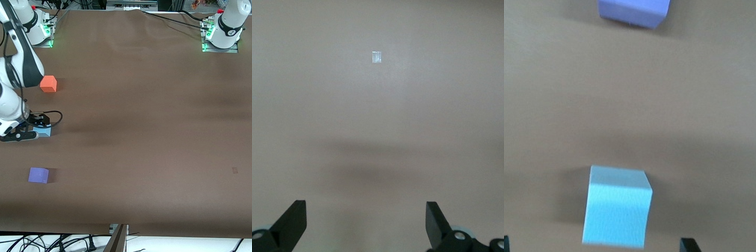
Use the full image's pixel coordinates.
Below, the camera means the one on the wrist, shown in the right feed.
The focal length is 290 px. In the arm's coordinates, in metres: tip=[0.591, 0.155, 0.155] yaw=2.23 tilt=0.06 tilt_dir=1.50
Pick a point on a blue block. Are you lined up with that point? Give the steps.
Blue block: pixel (616, 207)
Spot straight below the gripper: (598, 187)
Offset right in the image ≈ 0.016 m
Offset up in the image ≈ -0.020 m
Image right, in the arm's axes = (cos(yaw), sin(yaw)) = (cos(2.23), sin(2.23)) = (-0.612, 0.790)
Image up, in the arm's axes = (-sin(yaw), cos(yaw)) = (-0.790, -0.612)
Move = offset right * image right + offset up * image up = 0.016 * (-0.612, 0.790) + (-0.020) * (-0.790, -0.612) = (0.006, 0.025) m
New position = tip + move = (0.591, 0.155) + (0.006, 0.025) = (0.597, 0.180) m
Length of the move = sqrt(0.006^2 + 0.025^2) = 0.026 m
Lined up (within 0.02 m)? 0.026 >= 0.02, so no
